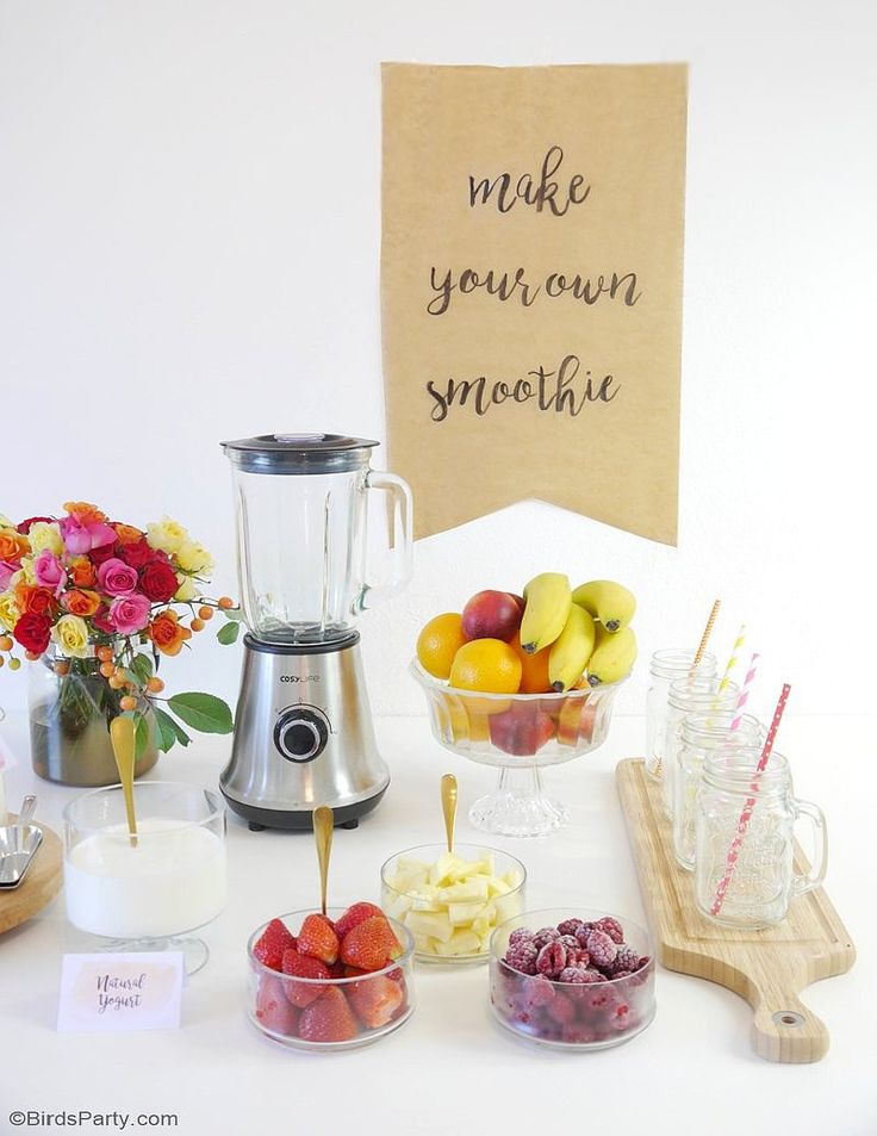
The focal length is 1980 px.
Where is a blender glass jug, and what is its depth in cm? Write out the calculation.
Position in the image: (311, 534)
Opposite edges: (306, 434), (313, 641)
Apparent size = √((313 − 306)² + (641 − 434)²) = 207 px
True size ≈ 20.7 cm
Depth = focal length × true size / apparent size = 1980 × 20.7 / 207 = 198.0 cm
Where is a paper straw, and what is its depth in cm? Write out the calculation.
Position in the image: (750, 805)
Opposite edges: (714, 914), (788, 683)
Apparent size = √((788 − 714)² + (914 − 683)²) = 243 px
True size ≈ 19.9 cm
Depth = focal length × true size / apparent size = 1980 × 19.9 / 243 = 162.1 cm
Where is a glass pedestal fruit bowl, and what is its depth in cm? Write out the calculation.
Position in the image: (517, 745)
Opposite edges: (429, 719), (589, 752)
Apparent size = √((589 − 429)² + (752 − 719)²) = 163 px
True size ≈ 15.2 cm
Depth = focal length × true size / apparent size = 1980 × 15.2 / 163 = 184.6 cm
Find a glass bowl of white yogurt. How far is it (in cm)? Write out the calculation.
Position in the image: (145, 867)
Opposite edges: (136, 783), (188, 972)
Apparent size = √((188 − 136)² + (972 − 783)²) = 196 px
True size ≈ 15.7 cm
Depth = focal length × true size / apparent size = 1980 × 15.7 / 196 = 158.6 cm
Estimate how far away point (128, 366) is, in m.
2.16
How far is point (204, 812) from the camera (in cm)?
164.2
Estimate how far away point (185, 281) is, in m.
2.15
